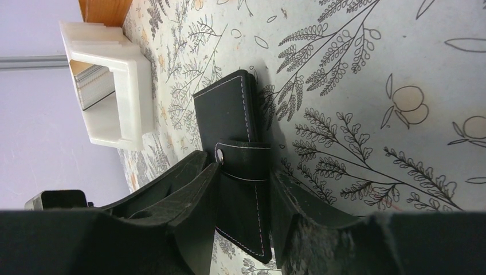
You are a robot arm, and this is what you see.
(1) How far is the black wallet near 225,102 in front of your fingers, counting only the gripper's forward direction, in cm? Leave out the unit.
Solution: 3.4
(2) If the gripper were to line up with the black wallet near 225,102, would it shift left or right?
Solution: left
